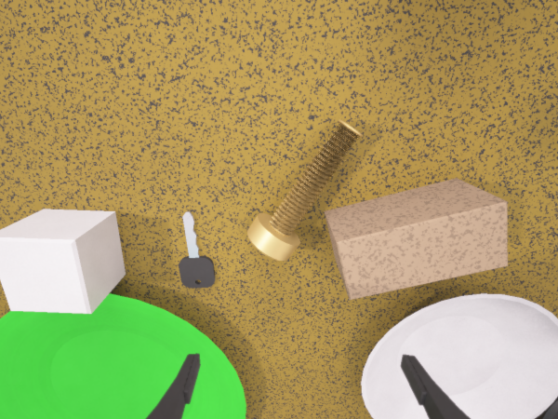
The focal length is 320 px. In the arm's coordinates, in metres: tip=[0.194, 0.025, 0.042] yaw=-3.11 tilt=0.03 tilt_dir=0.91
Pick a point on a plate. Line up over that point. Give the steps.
Plate: at (471, 363)
Going straight down, the gripper lands at: (291, 252)
Error right in the picture: about 0.139 m
Error up in the picture: about -0.102 m
Picture right, in the arm's axes = (cos(yaw), sin(yaw)) = (cos(-3.11), sin(-3.11)) = (-1.000, -0.032)
Picture up, in the arm's axes = (-sin(yaw), cos(yaw)) = (0.032, -1.000)
Move = error right * picture right + error up * picture up = 0.139 * (-1.000, -0.032) + (-0.102) * (0.032, -1.000) = (-0.142, 0.098) m
New position = tip + move = (0.194, 0.025) + (-0.142, 0.098) = (0.052, 0.123) m
Distance to move = sqrt((-0.142)^2 + 0.098^2) = 0.173 m
Lined up already (within 0.02 m)? 0.173 >= 0.02, so no
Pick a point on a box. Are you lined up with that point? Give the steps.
Box: at (418, 237)
Going straight down, the gripper lands at: (291, 252)
Error right in the picture: about 0.060 m
Error up in the picture: about 0.020 m
Picture right, in the arm's axes = (cos(yaw), sin(yaw)) = (cos(-3.11), sin(-3.11)) = (-1.000, -0.032)
Picture up, in the arm's axes = (-sin(yaw), cos(yaw)) = (0.032, -1.000)
Move = error right * picture right + error up * picture up = 0.060 * (-1.000, -0.032) + 0.020 * (0.032, -1.000) = (-0.059, -0.022) m
New position = tip + move = (0.194, 0.025) + (-0.059, -0.022) = (0.135, 0.003) m
Distance to move = sqrt((-0.059)^2 + (-0.022)^2) = 0.063 m
Lined up (within 0.02 m)? 0.063 >= 0.02, so no
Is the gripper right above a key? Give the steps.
Key: at (194, 262)
Going straight down, the gripper lands at: (291, 252)
Error right in the picture: about -0.064 m
Error up in the picture: about -0.019 m
Picture right, in the arm's axes = (cos(yaw), sin(yaw)) = (cos(-3.11), sin(-3.11)) = (-1.000, -0.032)
Picture up, in the arm's axes = (-sin(yaw), cos(yaw)) = (0.032, -1.000)
Move = error right * picture right + error up * picture up = -0.064 * (-1.000, -0.032) + (-0.019) * (0.032, -1.000) = (0.063, 0.021) m
New position = tip + move = (0.194, 0.025) + (0.063, 0.021) = (0.257, 0.046) m
Distance to move = sqrt(0.063^2 + 0.021^2) = 0.066 m
Lined up (within 0.02 m)? 0.066 >= 0.02, so no
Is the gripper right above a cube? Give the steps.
Cube: at (59, 260)
Going straight down, the gripper lands at: (291, 252)
Error right in the picture: about -0.122 m
Error up in the picture: about 0.005 m (measured in the arm's xy plane; from this camera angle, the point appears below the landing spot)
Picture right, in the arm's axes = (cos(yaw), sin(yaw)) = (cos(-3.11), sin(-3.11)) = (-1.000, -0.032)
Picture up, in the arm's axes = (-sin(yaw), cos(yaw)) = (0.032, -1.000)
Move = error right * picture right + error up * picture up = -0.122 * (-1.000, -0.032) + 0.005 * (0.032, -1.000) = (0.122, -0.001) m
New position = tip + move = (0.194, 0.025) + (0.122, -0.001) = (0.316, 0.024) m
Distance to move = sqrt(0.122^2 + (-0.001)^2) = 0.122 m
Lined up (within 0.02 m)? 0.122 >= 0.02, so no
